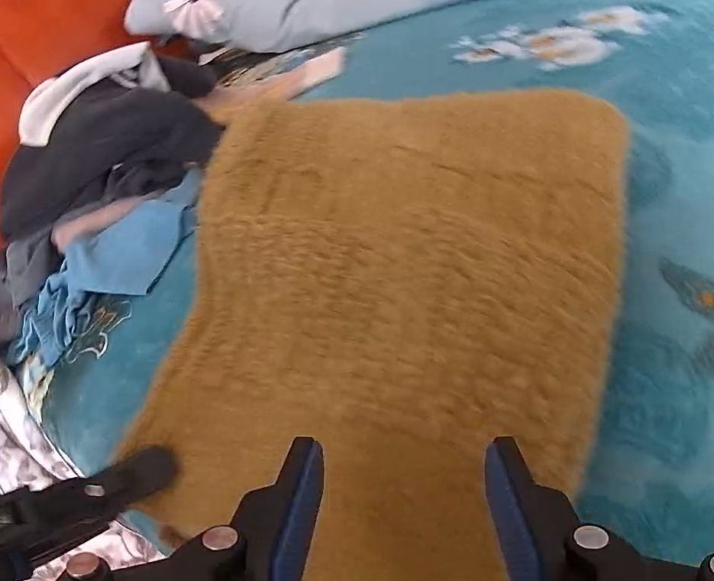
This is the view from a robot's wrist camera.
What's the depth to the spot at pixel (80, 413), in inches? Just the number.
13.6
What's the depth to the spot at pixel (227, 258), in inches? Just the number.
8.5
What's the depth to the spot at pixel (28, 526), in inches? Just the number.
5.0
What's the depth to the spot at pixel (157, 75), in inches? Just the number.
20.7
What's the depth to the spot at pixel (322, 282), in inches? Just the number.
7.7
